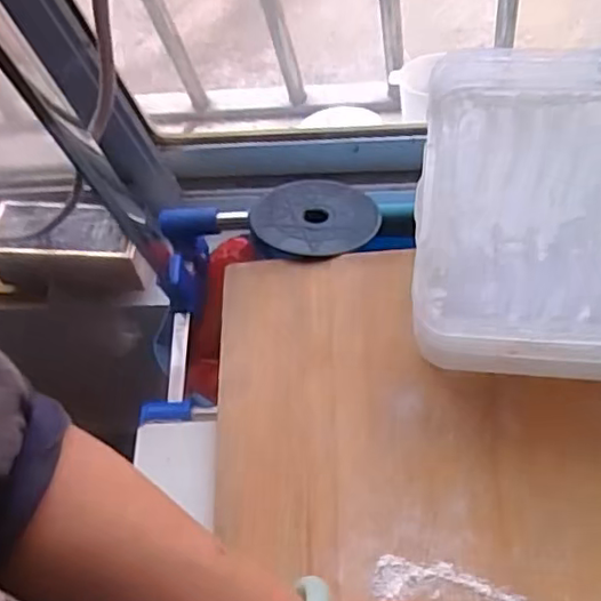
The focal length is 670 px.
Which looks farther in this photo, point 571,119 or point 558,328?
point 571,119

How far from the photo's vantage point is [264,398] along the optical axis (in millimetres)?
484

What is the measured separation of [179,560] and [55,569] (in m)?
0.051

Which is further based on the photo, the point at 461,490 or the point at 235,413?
the point at 235,413

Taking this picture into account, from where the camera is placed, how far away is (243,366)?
1.621 feet

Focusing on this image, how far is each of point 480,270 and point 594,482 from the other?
0.535ft

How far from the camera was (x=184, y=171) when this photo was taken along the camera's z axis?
77.1 centimetres

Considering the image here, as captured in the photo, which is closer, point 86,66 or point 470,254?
point 470,254

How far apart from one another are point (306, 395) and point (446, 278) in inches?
5.29

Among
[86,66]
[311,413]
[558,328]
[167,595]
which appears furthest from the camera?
[86,66]

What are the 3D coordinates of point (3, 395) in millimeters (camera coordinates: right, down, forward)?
(-116, 39, 278)

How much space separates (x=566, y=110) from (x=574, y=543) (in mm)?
295

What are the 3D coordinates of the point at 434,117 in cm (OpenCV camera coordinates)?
(9.7, -12.9, 48.2)

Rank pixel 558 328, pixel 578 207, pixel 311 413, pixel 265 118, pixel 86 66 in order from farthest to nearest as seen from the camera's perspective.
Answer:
pixel 265 118
pixel 86 66
pixel 311 413
pixel 578 207
pixel 558 328

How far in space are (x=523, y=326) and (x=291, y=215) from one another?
0.779 feet

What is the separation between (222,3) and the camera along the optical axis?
224.8cm

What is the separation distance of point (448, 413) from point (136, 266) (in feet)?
1.320

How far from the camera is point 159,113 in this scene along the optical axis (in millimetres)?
866

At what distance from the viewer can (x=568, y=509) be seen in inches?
16.35

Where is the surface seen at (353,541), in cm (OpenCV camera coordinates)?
(3.6, 16.0, 43.1)

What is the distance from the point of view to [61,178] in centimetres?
74.9

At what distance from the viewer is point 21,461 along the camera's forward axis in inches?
11.06

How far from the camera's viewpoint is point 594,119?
451 millimetres
